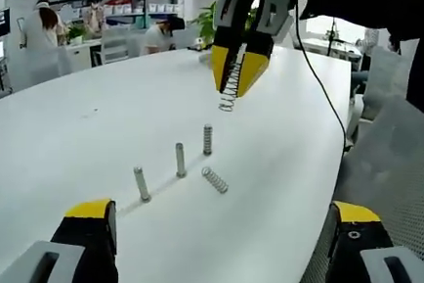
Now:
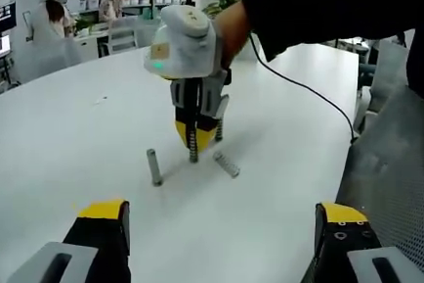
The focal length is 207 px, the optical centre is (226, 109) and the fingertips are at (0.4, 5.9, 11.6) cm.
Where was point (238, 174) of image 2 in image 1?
[227, 190]
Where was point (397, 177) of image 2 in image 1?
[395, 183]
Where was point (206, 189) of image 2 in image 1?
[195, 205]
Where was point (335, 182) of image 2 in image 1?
[328, 192]
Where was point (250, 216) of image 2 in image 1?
[239, 232]
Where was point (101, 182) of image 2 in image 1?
[89, 197]
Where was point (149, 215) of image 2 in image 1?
[138, 230]
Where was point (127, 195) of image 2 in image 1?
[114, 197]
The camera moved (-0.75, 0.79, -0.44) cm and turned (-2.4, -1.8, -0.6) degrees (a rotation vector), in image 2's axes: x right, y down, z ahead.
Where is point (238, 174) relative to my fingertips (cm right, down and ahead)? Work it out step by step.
Match in image 1: (227, 190)
Lens distortion: small
Corrected for the turn = (227, 190) rotated by (2.4, 1.8, 0.6) degrees = (233, 180)
Parallax in y = 180 − 174 = 6 px, too small to triangulate
Depth by eye ≈ 30.1 cm
Right of the camera ≈ 1.8 cm
Down from the camera ≈ 9.8 cm
From the fingertips = (right, down, depth) − fingertips = (1.8, 9.8, 30.1) − (0.4, 5.9, 11.6) = (1.4, 3.9, 18.5) cm
Between the fingers? no
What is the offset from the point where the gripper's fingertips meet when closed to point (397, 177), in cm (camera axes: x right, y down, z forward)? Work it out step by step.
Match in image 1: (395, 183)
Lens distortion: too large to triangulate
Depth by eye ≈ 19.1 cm
Right of the camera ≈ 22.3 cm
Down from the camera ≈ 9.0 cm
From the fingertips = (right, down, depth) − fingertips = (22.3, 9.0, 19.1) − (0.4, 5.9, 11.6) = (21.9, 3.1, 7.5) cm
Between the fingers? no
